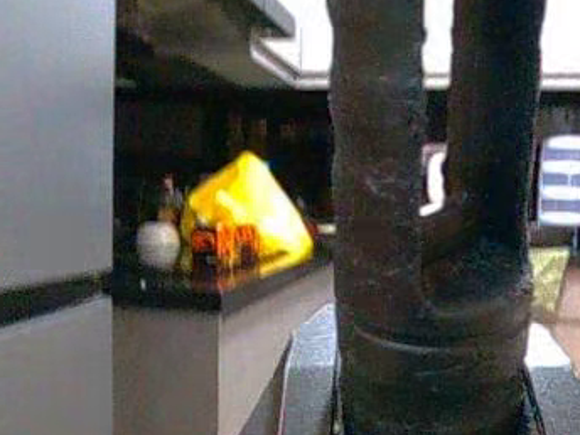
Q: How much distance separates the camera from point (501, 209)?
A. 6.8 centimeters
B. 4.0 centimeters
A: A
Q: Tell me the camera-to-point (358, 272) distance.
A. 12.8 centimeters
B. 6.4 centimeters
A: B
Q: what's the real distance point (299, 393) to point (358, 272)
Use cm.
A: 2.1 centimeters
